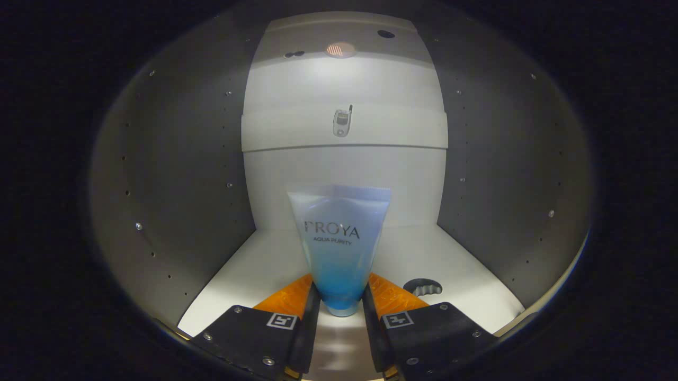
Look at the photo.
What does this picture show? A robot gripper's two jaws are around a blue and white PROYA tube in front of a pale panel with small pictures on it.
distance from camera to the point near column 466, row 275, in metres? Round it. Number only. 0.15
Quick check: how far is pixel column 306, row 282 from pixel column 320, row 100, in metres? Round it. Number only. 0.26
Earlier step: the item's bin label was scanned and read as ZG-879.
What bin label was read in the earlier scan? ZG-879
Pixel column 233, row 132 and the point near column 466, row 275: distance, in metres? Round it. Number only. 0.39
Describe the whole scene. A fisheye view looks into a space with grey side walls and a pale back panel that carries a few small pictures, including one of a mobile phone. In the foreground, a gripper with black and orange jaws is at the base of a blue and white tube labelled PROYA. A dark oval shape lies on the pale surface to the right of the tube.
